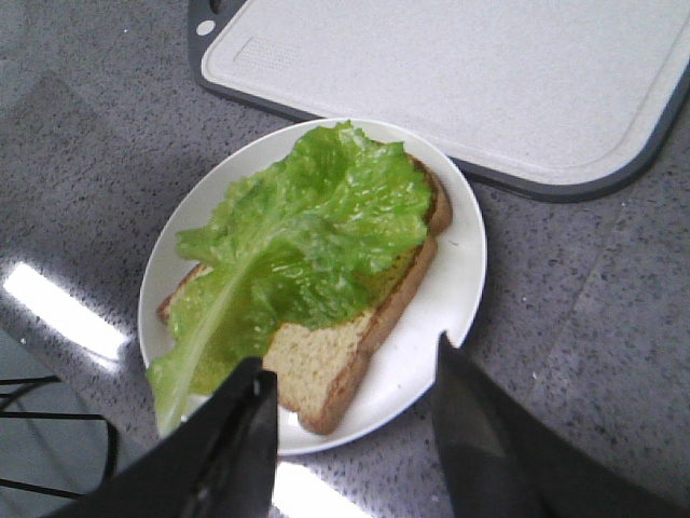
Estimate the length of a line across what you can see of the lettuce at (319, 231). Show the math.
Real size ≈ 14.1 cm
Edge pixels: (170, 332), (414, 168)
Apparent size = √((414 − 170)² + (332 − 168)²) = 294 px
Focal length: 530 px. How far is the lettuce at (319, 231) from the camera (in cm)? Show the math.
Depth = focal length × real size ÷ apparent size = 530 × 14.1 ÷ 294 = 25.4 cm
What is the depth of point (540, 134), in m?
0.273
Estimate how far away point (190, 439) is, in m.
0.080
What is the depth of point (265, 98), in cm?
35.5
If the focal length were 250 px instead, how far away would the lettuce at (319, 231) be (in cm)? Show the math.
Depth = focal length × real size ÷ apparent size = 250 × 14.1 ÷ 294 = 12.0 cm
